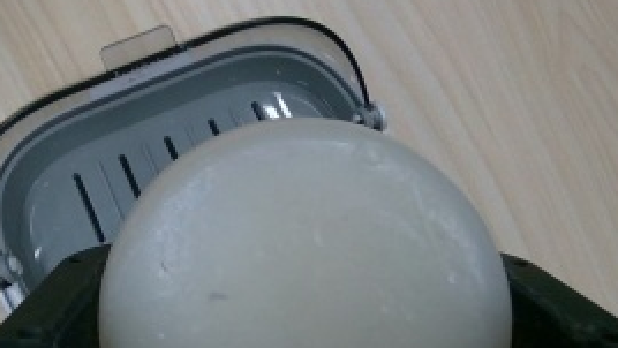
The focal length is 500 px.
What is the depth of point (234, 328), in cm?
7.2
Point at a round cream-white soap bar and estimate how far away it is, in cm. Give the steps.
Pixel: (305, 307)
Opposite edges: (100, 320), (510, 320)
Span in the image = 510 - 100 = 410 px
Physical span: about 6.4 cm
Depth = focal length * physical span / span in the image = 500 * 6.4 / 410 = 7.8 cm
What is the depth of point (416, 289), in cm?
7.2
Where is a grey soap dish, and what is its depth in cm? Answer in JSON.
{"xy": [72, 157], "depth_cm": 17.2}
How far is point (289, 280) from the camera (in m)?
0.07
